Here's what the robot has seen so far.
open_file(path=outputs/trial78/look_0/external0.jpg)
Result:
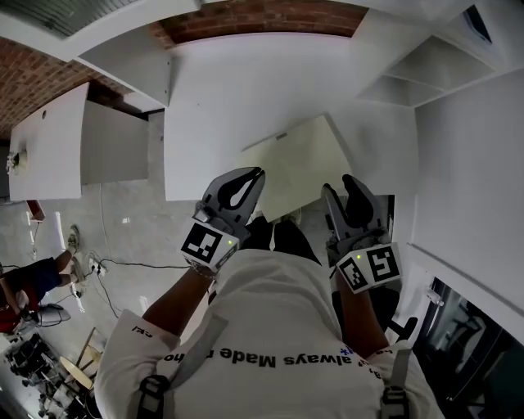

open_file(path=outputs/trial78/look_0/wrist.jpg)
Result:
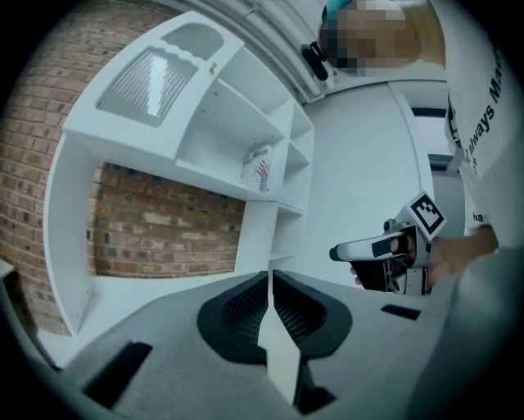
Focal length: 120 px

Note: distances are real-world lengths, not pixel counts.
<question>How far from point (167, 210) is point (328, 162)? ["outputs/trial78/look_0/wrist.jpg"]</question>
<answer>120.9cm.</answer>
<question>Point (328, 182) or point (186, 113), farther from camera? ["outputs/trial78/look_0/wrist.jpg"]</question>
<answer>Point (328, 182).</answer>
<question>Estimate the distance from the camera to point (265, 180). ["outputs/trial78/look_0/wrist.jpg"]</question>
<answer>55.3cm.</answer>
